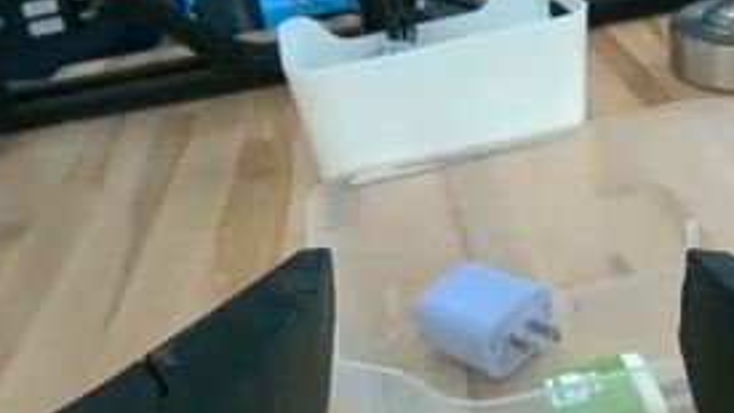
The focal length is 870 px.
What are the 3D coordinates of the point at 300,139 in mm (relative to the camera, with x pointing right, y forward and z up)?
(-47, 637, 49)

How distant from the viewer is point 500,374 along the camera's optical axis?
357mm

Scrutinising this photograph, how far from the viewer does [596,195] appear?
0.480m

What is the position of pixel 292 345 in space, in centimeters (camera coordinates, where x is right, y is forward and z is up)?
(-0.7, 8.3, -1.3)

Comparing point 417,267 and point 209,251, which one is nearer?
point 417,267

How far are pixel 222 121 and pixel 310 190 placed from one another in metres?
0.180

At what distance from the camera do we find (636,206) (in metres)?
0.459

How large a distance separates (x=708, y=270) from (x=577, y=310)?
0.301 metres

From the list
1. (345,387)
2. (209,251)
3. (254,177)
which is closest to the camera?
(345,387)

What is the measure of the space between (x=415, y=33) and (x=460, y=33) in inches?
1.37

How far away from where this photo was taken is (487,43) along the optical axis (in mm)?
513

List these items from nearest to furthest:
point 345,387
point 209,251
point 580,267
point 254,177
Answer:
point 345,387 → point 580,267 → point 209,251 → point 254,177

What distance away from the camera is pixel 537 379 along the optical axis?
0.355 m

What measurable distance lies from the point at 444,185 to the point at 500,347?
0.188 m

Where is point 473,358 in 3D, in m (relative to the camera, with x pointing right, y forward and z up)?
(0.044, 0.357, -0.062)

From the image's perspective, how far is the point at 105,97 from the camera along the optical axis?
76.7 centimetres

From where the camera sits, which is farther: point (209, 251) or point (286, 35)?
point (286, 35)

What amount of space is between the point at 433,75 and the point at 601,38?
25.6cm

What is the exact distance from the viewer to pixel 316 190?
53.0 cm

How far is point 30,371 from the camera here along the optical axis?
1.432 feet

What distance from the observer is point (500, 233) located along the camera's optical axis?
1.527 ft

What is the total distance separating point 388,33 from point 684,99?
215 millimetres
